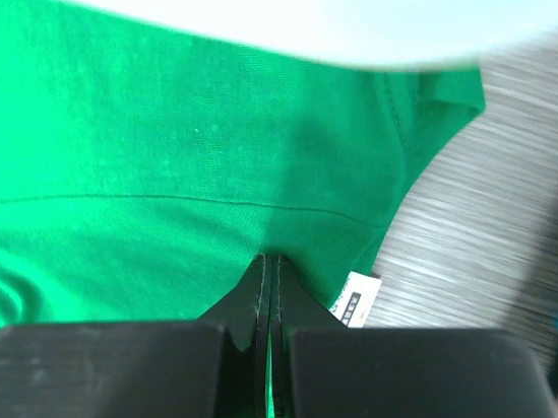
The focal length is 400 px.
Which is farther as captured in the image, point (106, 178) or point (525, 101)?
point (106, 178)

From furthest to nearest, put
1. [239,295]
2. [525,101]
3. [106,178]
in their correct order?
[106,178] > [525,101] > [239,295]

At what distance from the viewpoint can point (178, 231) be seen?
0.477 feet

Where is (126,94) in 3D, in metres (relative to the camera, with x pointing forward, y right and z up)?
(0.136, -0.052, 0.039)

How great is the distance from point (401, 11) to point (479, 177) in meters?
0.058

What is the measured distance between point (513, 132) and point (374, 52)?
0.169ft

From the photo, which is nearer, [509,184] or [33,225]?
[509,184]

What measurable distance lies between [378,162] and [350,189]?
13 mm

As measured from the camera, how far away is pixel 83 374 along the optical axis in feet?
0.103

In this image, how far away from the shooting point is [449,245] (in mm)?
140

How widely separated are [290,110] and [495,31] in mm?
66

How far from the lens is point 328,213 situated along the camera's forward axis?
137 millimetres

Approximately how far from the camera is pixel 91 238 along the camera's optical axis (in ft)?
0.494

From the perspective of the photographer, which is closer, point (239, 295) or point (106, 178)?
point (239, 295)

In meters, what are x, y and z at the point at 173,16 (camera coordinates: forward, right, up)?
(0.129, -0.034, 0.062)

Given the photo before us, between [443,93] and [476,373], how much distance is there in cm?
11.2

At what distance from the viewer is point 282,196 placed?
137 mm

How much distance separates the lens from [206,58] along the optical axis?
0.429 feet

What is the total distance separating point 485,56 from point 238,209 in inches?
3.65

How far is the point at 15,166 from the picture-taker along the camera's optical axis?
0.148m

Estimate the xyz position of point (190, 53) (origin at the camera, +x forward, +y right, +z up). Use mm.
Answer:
(131, -29, 51)

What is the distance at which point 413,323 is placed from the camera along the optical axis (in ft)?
0.492

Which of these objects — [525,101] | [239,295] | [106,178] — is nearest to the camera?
[239,295]
